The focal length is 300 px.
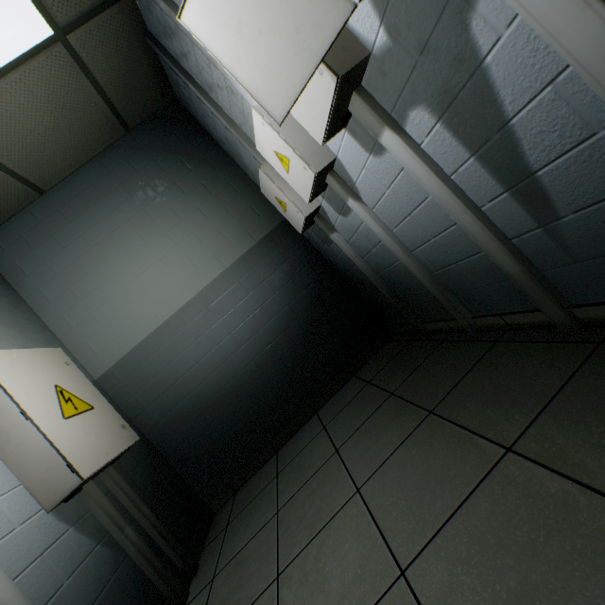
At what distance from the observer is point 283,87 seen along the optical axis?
96 centimetres

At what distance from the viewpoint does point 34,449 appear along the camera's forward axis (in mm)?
1572

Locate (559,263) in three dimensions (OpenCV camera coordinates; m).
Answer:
(0.91, -0.14, 1.07)

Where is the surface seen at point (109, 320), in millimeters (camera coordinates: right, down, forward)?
(-1805, 172, 2824)

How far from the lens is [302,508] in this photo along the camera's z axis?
1.64 metres

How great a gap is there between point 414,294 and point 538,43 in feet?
4.99

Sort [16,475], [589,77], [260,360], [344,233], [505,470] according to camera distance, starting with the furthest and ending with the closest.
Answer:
1. [260,360]
2. [344,233]
3. [16,475]
4. [505,470]
5. [589,77]

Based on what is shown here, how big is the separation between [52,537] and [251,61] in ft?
7.40

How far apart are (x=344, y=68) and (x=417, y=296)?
4.78ft

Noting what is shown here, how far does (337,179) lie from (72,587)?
2421 millimetres

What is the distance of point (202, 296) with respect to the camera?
292cm

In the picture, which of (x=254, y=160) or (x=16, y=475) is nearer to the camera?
(x=16, y=475)

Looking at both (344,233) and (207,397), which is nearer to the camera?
(344,233)

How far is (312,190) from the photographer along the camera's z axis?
5.96ft

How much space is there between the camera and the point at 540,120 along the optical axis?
2.66 ft

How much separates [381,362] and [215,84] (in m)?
2.52

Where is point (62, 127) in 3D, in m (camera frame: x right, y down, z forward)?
(-2.01, -1.47, 2.54)

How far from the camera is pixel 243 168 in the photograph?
10.1 ft

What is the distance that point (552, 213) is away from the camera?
3.15ft

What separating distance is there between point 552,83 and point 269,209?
2.56 meters

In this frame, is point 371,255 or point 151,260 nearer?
point 371,255

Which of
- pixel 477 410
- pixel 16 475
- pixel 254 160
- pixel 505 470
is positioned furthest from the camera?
pixel 254 160

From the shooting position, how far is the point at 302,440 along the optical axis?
2.54 m
